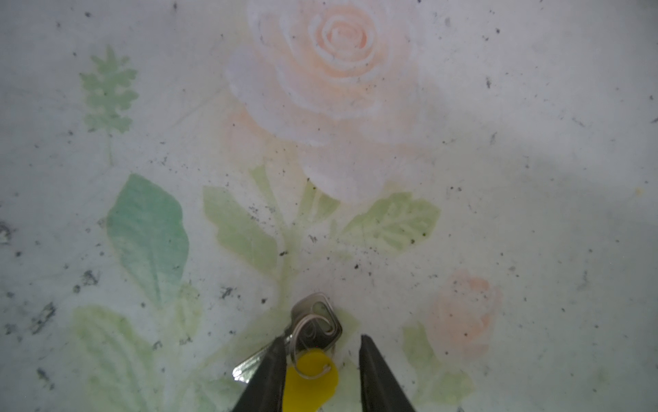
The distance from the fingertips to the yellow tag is 2.0 centimeters.
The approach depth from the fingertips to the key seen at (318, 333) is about 1.4 centimeters.
